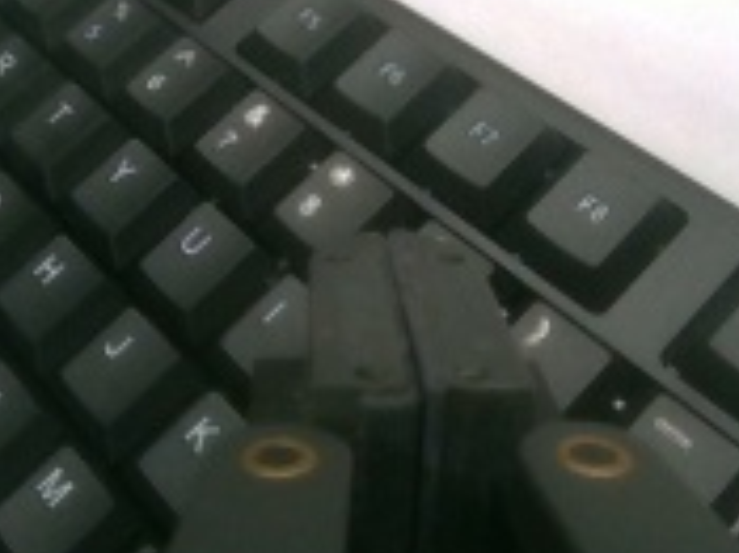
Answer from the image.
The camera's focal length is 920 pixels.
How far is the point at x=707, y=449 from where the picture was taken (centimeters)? Roughly 11 cm
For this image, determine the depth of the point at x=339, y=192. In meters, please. Roughly 0.13 m
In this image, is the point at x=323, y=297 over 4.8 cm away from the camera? Yes
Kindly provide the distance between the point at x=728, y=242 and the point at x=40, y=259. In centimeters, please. Roughly 10 cm
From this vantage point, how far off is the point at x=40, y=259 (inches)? Roughly 5 in
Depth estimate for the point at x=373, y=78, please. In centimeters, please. Roughly 14 cm
